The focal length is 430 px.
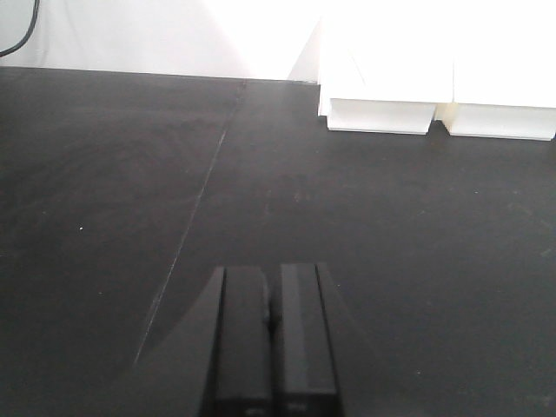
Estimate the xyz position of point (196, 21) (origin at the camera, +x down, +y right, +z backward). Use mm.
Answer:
(-280, -121, -720)

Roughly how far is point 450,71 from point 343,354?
528 millimetres

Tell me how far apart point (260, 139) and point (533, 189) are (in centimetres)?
31.0

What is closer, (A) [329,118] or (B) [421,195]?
(B) [421,195]

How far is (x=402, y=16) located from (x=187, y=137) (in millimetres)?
386

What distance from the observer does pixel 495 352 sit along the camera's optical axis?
28.3 cm

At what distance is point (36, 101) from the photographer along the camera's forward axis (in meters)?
0.638

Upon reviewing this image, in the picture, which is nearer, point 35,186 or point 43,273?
point 43,273

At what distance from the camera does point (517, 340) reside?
291mm

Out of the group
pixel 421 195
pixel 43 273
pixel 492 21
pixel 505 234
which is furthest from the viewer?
pixel 492 21

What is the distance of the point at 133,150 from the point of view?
1.687 ft

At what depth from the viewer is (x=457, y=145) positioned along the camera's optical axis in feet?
1.777

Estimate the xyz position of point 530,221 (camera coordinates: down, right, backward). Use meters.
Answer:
(0.031, 0.245, -0.409)

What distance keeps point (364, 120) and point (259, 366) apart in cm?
51.4

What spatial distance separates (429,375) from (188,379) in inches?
9.54

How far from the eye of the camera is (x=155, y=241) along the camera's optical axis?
0.373m

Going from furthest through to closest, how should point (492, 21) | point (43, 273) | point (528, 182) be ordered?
point (492, 21) → point (528, 182) → point (43, 273)

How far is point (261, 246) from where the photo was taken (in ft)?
1.212

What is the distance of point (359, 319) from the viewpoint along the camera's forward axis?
0.995ft

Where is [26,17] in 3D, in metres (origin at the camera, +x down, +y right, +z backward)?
(-0.292, -0.414, -0.737)

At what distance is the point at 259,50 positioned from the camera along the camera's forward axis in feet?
2.420

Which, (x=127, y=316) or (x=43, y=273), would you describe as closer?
(x=127, y=316)

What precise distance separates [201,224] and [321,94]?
28.0cm
